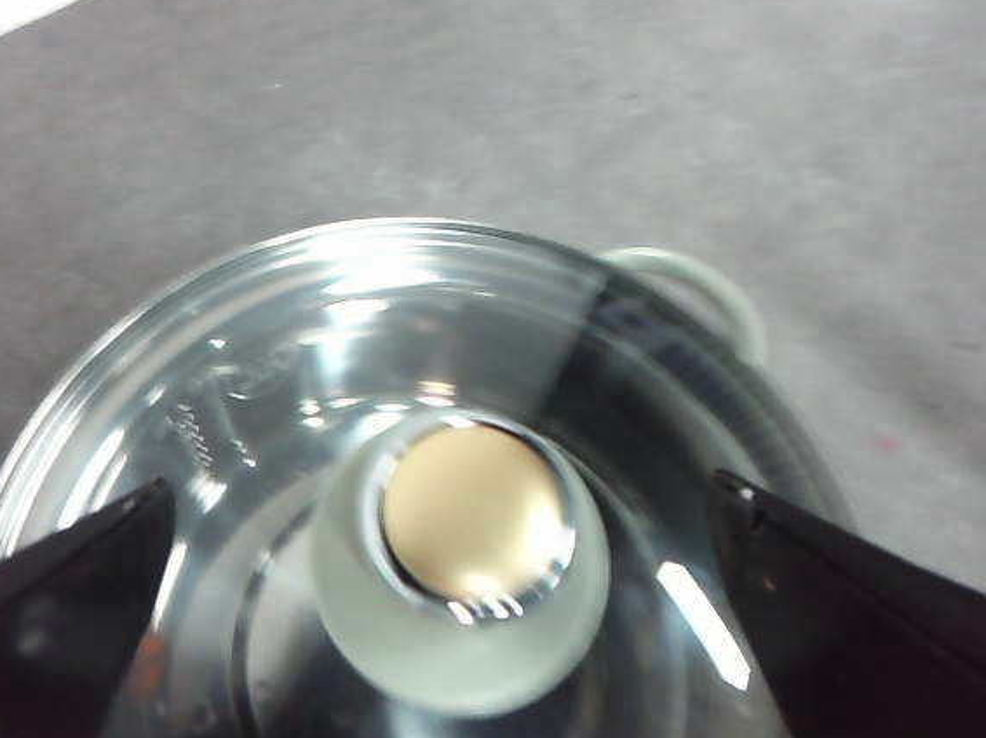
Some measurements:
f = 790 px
[request] Which horizontal and vertical shift centers the end effector on the knob?
[reply] Right by 0.4 cm / down by 3.2 cm.
[request] if the hand moves 5 cm straight ahead, does it still fall short of the knob
(yes/no)
[reply] No.
